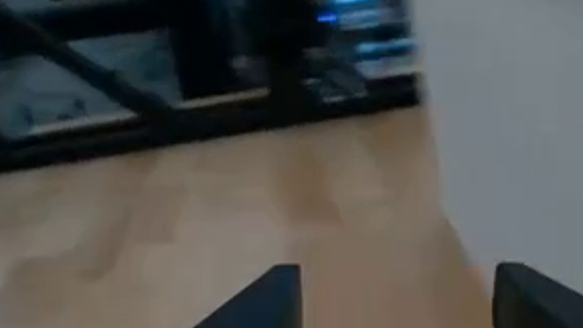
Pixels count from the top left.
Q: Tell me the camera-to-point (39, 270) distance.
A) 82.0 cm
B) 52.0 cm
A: B
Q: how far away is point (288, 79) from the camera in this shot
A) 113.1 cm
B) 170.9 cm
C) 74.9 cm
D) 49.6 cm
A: C
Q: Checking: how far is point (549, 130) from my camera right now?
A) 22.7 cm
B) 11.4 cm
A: A
